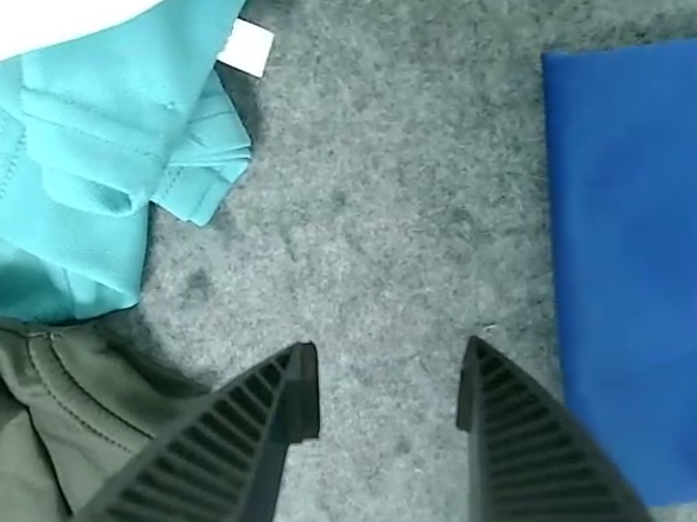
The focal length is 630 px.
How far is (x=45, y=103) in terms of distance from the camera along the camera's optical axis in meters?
0.170

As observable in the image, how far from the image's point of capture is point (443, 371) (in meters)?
0.240

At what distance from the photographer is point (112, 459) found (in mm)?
221

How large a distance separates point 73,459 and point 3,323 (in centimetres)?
5.6

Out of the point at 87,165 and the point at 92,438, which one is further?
the point at 92,438

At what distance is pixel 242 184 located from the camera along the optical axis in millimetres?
227

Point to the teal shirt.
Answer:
[63, 204]

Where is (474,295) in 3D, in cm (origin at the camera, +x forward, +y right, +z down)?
(23.3, 4.7, 1.3)

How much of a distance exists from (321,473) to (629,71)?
18.5cm

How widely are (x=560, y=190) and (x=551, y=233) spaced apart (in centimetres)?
1.6

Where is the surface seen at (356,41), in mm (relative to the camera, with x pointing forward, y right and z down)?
(215, 3, -75)

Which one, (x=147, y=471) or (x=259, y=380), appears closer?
(x=147, y=471)

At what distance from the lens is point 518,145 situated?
0.725ft

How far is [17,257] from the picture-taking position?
0.215 metres

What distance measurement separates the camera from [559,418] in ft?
0.340

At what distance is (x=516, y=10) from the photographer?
0.211m

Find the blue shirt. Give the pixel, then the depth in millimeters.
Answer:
[676,261], 225 millimeters

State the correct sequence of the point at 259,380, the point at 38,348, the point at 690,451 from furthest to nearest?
the point at 690,451
the point at 38,348
the point at 259,380

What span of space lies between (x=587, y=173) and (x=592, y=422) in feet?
0.308
